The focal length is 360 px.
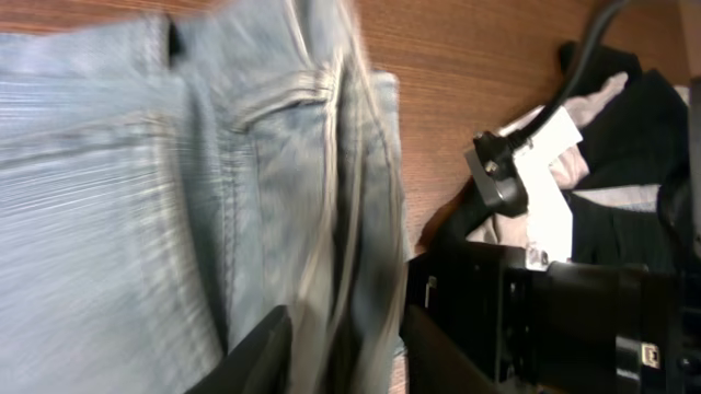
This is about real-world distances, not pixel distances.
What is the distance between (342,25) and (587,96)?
0.932ft

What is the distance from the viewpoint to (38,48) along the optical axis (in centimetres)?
17.0

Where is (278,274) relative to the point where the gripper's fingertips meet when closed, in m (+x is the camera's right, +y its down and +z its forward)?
(-0.039, 0.008, 0.098)

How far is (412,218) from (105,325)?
0.198 m

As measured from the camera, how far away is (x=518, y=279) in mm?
155

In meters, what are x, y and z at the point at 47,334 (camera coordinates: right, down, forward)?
(-0.139, 0.062, 0.161)

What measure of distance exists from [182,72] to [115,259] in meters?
0.105

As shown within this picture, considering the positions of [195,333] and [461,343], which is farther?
[195,333]

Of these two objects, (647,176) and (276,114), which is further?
(647,176)

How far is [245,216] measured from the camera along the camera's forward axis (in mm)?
198

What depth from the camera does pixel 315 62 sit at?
221 mm

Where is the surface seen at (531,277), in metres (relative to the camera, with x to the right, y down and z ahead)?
(0.078, 0.034, 0.152)

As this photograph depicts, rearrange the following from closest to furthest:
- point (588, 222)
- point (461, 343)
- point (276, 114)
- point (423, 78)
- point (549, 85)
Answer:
point (461, 343), point (276, 114), point (423, 78), point (588, 222), point (549, 85)

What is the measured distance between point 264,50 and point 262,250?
0.386 ft

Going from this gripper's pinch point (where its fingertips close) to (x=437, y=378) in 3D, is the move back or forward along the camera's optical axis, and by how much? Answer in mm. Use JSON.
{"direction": "back", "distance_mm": 32}

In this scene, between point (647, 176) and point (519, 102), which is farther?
point (647, 176)

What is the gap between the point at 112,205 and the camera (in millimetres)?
175

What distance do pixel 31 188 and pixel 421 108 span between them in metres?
0.248

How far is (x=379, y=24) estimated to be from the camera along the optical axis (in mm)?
274

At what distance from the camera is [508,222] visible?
289 mm

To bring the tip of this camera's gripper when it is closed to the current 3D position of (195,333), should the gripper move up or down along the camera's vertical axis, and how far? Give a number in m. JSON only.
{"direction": "down", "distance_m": 0.036}

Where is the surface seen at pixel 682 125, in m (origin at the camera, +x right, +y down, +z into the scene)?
(0.416, -0.091, 0.442)

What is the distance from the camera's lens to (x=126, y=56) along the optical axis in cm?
18.8

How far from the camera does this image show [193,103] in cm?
19.6

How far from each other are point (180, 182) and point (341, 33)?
0.142 meters

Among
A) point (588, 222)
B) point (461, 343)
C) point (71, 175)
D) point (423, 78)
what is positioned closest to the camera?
point (461, 343)

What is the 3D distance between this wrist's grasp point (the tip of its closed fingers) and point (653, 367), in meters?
0.108
